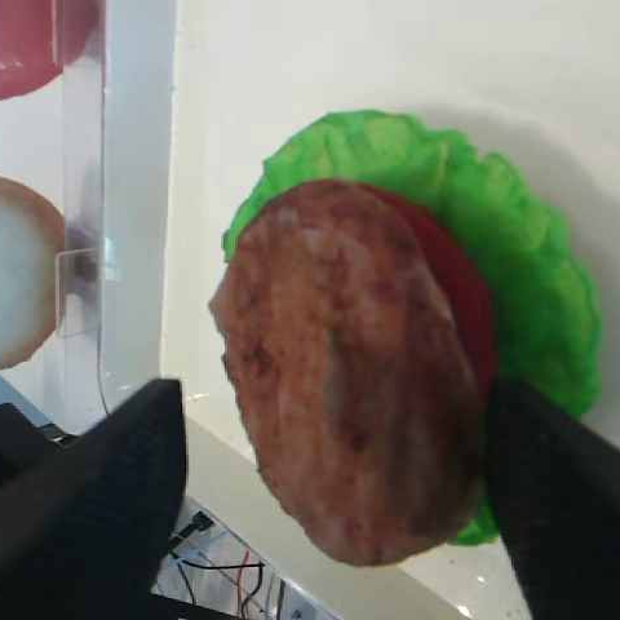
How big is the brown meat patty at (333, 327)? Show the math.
True size ≈ 7.7 cm
Edge pixels: (287, 192), (410, 553)
Size in the image = √((410 - 287)² + (553 - 192)²) = 381 px
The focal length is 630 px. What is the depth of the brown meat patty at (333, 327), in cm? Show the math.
Depth = focal length · true size / size in the image = 630 · 7.7 / 381 = 12.7 cm
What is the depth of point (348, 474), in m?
0.12
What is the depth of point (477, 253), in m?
0.15
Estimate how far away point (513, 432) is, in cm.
10.6
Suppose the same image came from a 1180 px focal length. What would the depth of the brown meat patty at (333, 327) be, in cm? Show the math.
Depth = focal length · true size / size in the image = 1180 · 7.7 / 381 = 23.8 cm
